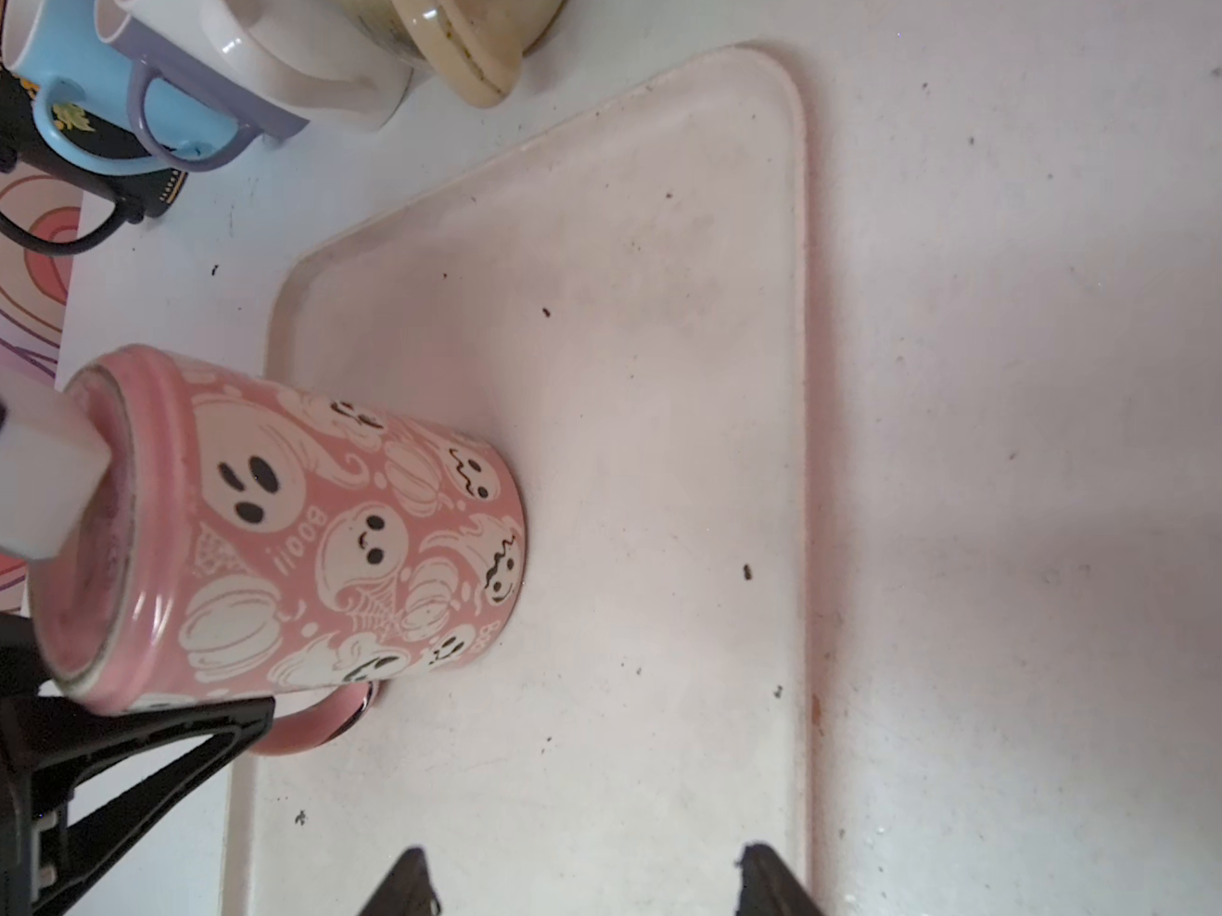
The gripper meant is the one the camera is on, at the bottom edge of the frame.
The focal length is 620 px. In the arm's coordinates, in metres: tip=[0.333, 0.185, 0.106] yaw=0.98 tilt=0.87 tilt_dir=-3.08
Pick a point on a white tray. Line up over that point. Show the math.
White tray: at (569, 309)
Where the gripper would land: (761, 778)
Error right in the image ≈ -0.058 m
Error up in the image ≈ 0.143 m
Image right, in the arm's axes = (cos(yaw), sin(yaw)) = (cos(0.98), sin(0.98)) = (0.557, 0.830)
Image up, in the arm's axes = (-sin(yaw), cos(yaw)) = (-0.830, 0.557)
Move = error right × image right + error up × image up = -0.058 × (0.557, 0.830) + 0.143 × (-0.830, 0.557) = (-0.151, 0.032) m
Target = tip + move = (0.333, 0.185) + (-0.151, 0.032) = (0.182, 0.217) m
Distance to move = √((-0.151)² + 0.032²) = 0.154 m
Lined up before the move (within 0.02 m)? 0.154 ≥ 0.02, so no
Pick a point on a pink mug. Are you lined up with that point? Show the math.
Pink mug: at (291, 548)
Where the gripper would land: (761, 778)
Error right in the image ≈ -0.086 m
Error up in the image ≈ 0.056 m
Image right, in the arm's axes = (cos(yaw), sin(yaw)) = (cos(0.98), sin(0.98)) = (0.557, 0.830)
Image up, in the arm's axes = (-sin(yaw), cos(yaw)) = (-0.830, 0.557)
Move = error right × image right + error up × image up = -0.086 × (0.557, 0.830) + 0.056 × (-0.830, 0.557) = (-0.094, -0.040) m
Target = tip + move = (0.333, 0.185) + (-0.094, -0.040) = (0.239, 0.145) m
Distance to move = √((-0.094)² + (-0.040)²) = 0.102 m
Lined up (within 0.02 m)? 0.102 ≥ 0.02, so no
